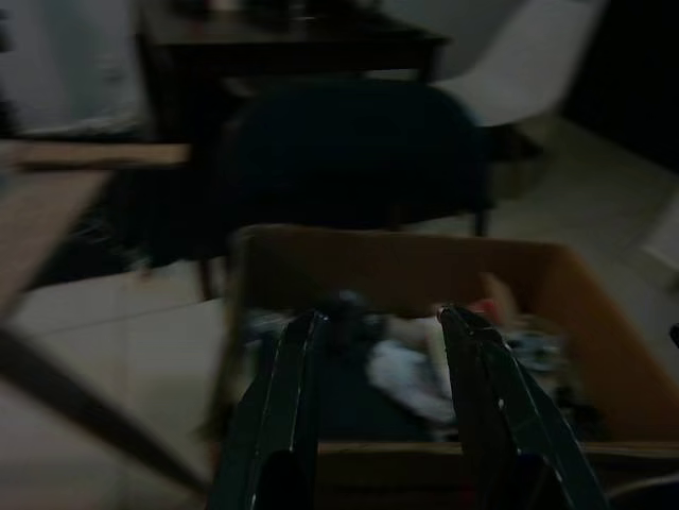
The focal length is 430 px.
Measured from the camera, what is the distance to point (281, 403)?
0.247 ft

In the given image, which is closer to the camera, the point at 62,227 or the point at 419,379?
the point at 62,227

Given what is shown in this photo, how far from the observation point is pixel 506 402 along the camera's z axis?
0.074 meters

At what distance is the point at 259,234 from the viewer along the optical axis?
0.576 m

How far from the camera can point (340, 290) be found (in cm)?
63.6

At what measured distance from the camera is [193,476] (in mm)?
742

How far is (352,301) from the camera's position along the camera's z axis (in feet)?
1.829

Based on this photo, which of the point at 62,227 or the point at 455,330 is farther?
the point at 62,227

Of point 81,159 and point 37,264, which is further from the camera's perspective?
point 81,159

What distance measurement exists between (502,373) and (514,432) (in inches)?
0.50

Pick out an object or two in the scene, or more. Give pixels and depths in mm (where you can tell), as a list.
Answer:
- cardboard box (594, 320)
- trash (408, 376): 520 mm

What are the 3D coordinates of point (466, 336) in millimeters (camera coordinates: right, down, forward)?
(25, 17, 92)

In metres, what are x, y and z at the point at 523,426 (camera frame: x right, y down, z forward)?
(0.028, 0.027, 0.070)

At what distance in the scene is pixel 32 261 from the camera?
0.935 ft

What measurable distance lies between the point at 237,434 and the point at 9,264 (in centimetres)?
29.4

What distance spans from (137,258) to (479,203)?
3.173ft

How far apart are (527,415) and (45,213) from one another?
1.206ft

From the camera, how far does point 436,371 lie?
531 millimetres
